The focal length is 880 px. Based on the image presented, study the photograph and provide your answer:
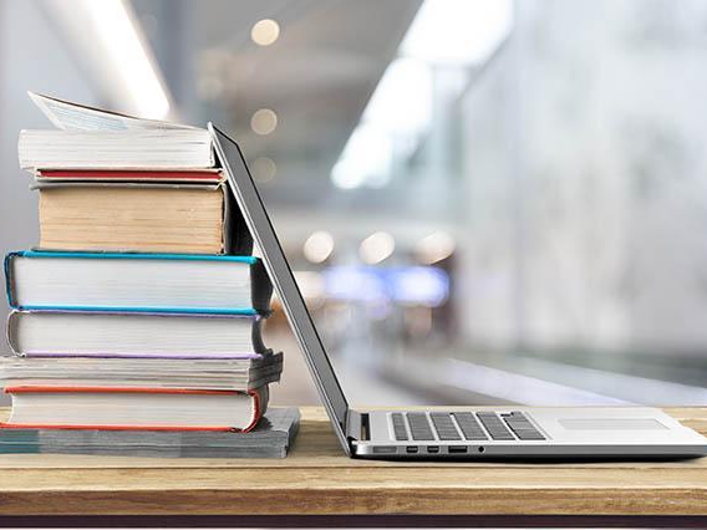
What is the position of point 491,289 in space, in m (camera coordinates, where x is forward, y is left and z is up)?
(11.99, -1.87, -0.33)

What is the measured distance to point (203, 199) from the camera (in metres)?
0.81

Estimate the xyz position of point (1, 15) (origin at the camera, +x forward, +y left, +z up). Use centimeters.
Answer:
(193, 77, 55)

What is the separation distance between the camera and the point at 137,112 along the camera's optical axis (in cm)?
410

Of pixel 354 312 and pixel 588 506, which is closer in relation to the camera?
pixel 588 506

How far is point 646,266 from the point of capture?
879cm

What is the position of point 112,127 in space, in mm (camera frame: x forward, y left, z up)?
(836, 229, 131)

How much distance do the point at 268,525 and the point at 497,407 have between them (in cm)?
42

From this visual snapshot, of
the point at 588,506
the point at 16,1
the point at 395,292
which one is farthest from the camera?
the point at 395,292

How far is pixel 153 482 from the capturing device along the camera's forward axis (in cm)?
68

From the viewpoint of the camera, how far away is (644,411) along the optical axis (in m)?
0.98

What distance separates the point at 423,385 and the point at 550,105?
3779 millimetres

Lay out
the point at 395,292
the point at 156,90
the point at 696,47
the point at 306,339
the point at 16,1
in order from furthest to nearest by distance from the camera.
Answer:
the point at 395,292 > the point at 696,47 > the point at 156,90 > the point at 16,1 > the point at 306,339

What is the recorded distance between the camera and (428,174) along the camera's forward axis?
39.1 feet

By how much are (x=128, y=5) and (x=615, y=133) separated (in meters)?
6.91

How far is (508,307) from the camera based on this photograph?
11.6m

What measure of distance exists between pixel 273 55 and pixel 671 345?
17.6 feet

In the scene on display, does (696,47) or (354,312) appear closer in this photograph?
(696,47)

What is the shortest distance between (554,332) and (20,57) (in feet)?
29.4

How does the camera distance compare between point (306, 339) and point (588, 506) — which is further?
point (306, 339)

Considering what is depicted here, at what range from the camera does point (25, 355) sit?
2.62 ft

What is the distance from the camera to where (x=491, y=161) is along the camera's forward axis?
39.6ft

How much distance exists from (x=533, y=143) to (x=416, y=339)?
365 cm
